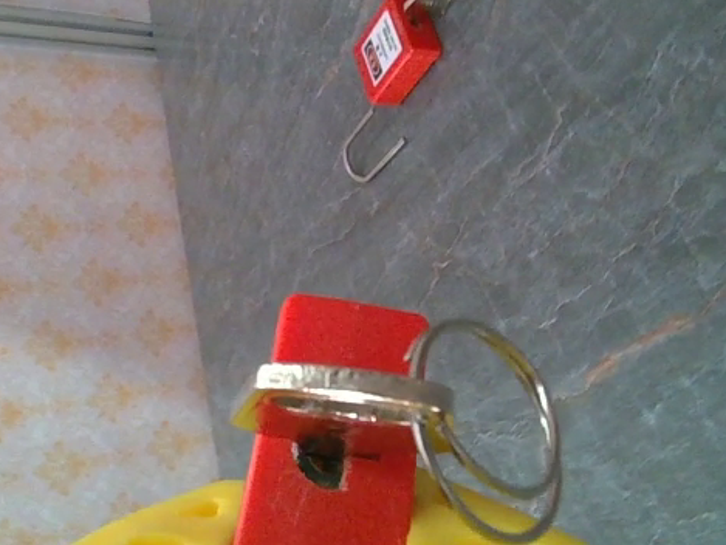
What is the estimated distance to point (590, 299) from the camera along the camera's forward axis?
253 millimetres

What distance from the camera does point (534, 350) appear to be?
0.915 ft

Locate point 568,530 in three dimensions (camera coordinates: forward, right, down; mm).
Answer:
(271, 91, 114)

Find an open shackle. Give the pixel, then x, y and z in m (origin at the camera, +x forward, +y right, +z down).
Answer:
(372,158), at (0.374, 0.005, -0.070)

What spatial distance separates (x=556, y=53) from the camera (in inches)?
10.11

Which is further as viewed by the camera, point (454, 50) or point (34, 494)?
point (34, 494)

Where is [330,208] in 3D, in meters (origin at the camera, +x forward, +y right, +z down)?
(0.421, -0.023, -0.045)

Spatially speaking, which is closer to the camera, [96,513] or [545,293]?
[545,293]

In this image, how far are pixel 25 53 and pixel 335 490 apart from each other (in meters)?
0.850

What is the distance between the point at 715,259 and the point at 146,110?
759 mm

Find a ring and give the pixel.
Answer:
(491, 440)

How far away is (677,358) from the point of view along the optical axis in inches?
8.83

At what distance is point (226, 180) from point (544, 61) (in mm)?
380

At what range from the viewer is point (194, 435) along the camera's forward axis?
746 millimetres

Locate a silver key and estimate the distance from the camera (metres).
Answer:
[341,389], 0.062 metres

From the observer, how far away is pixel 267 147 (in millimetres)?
499

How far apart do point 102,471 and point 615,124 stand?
0.664m

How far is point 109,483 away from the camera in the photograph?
2.238ft

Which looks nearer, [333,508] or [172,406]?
[333,508]

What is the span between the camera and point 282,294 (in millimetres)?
496
